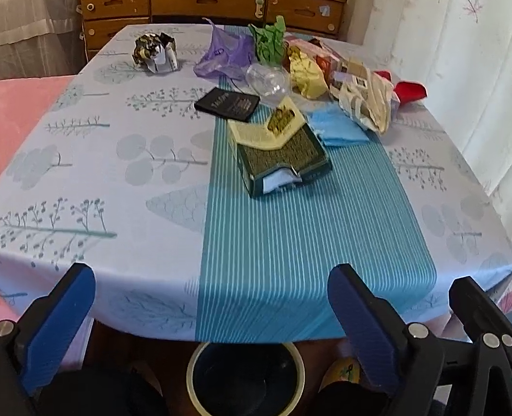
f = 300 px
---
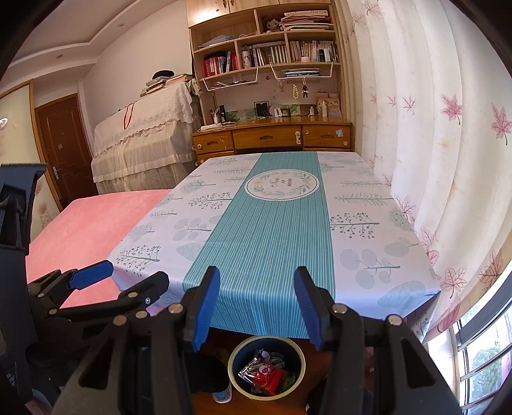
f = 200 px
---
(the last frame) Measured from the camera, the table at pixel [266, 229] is 37 cm away.
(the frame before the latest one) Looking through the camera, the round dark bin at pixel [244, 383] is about 72 cm away.
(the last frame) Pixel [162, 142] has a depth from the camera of 136 cm.
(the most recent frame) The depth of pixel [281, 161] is 69 cm.
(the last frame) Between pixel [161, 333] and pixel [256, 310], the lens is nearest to pixel [161, 333].
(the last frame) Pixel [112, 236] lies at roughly 68 cm from the camera.
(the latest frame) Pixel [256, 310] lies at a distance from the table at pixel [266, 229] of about 15 cm.
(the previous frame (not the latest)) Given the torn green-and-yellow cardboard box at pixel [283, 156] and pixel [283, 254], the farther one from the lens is the torn green-and-yellow cardboard box at pixel [283, 156].
